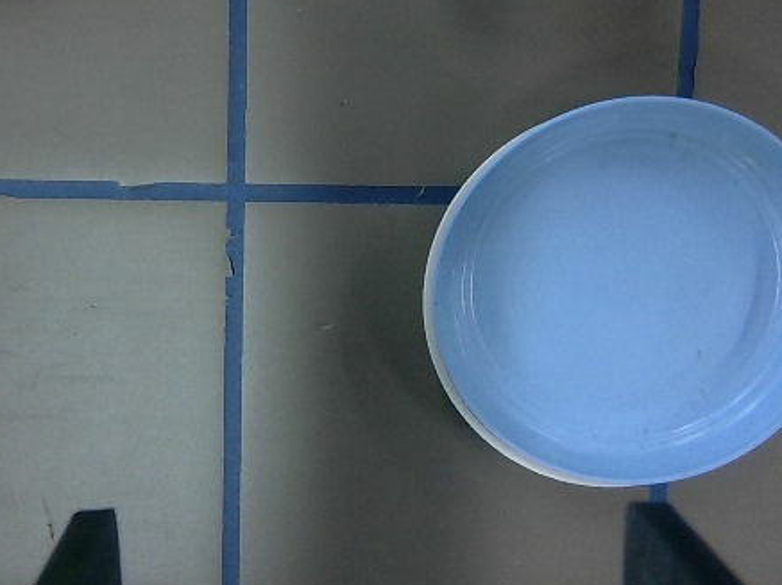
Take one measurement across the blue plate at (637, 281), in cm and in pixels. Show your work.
Physical size: about 20.3 cm
Edges: (636, 99), (636, 483)
Size in the image = 483 - 99 = 384 px
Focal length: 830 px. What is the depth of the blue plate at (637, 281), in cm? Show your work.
Distance = focal length * physical size / size in the image = 830 * 20.3 / 384 = 43.9 cm
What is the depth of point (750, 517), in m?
0.469
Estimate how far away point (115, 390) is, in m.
0.463
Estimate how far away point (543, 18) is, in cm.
44.3
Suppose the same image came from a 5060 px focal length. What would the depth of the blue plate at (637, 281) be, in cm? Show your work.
Distance = focal length * physical size / size in the image = 5060 * 20.3 / 384 = 267.5 cm
